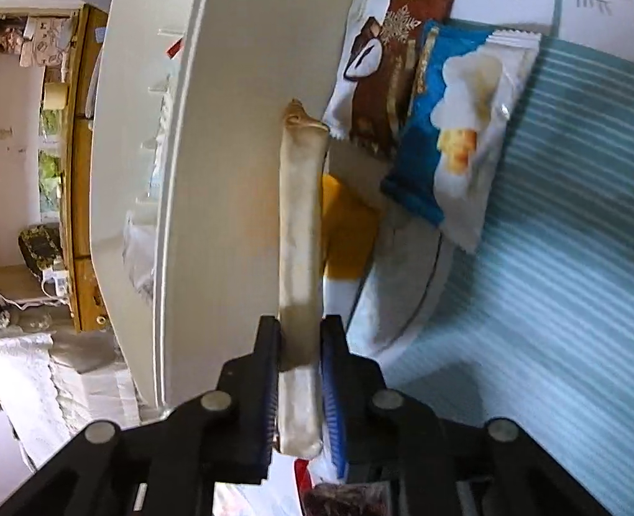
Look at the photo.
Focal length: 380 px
Which object has the greater depth, the surface at (x=112, y=347) or the flat beige wafer pack seen at (x=301, y=234)? -> Of the surface at (x=112, y=347) and the flat beige wafer pack seen at (x=301, y=234), the one farther from the camera is the surface at (x=112, y=347).
Which is the more distant of the surface at (x=485, y=10) and the surface at (x=183, y=305)? -> Between the surface at (x=485, y=10) and the surface at (x=183, y=305), the greater distance from the camera belongs to the surface at (x=183, y=305).
Which is the closer of the two, the surface at (x=589, y=305) or the surface at (x=35, y=217)? -> From the camera's viewpoint, the closer of the surface at (x=589, y=305) and the surface at (x=35, y=217) is the surface at (x=589, y=305).
How long would a straight line from the flat beige wafer pack seen at (x=301, y=234) to the surface at (x=485, y=10) be? Use mm. -> Going straight from the flat beige wafer pack seen at (x=301, y=234) to the surface at (x=485, y=10) covers 113 mm.
which is nearer, the surface at (x=608, y=226) or the surface at (x=429, y=74) -> Of the surface at (x=608, y=226) and the surface at (x=429, y=74), the lower depth value goes to the surface at (x=608, y=226).
How far apart, point to point, are the surface at (x=183, y=305) and the surface at (x=608, y=226)? Use mm. -> The surface at (x=183, y=305) and the surface at (x=608, y=226) sit about 184 mm from each other.
Measure the straight-line distance from the surface at (x=429, y=74) to the surface at (x=589, y=305). Use mm. -> The distance separating the surface at (x=429, y=74) and the surface at (x=589, y=305) is roughly 101 mm.
In the actual world, the surface at (x=35, y=217) is how far from the surface at (x=112, y=347)? Use mm. -> Going straight from the surface at (x=35, y=217) to the surface at (x=112, y=347) covers 710 mm.
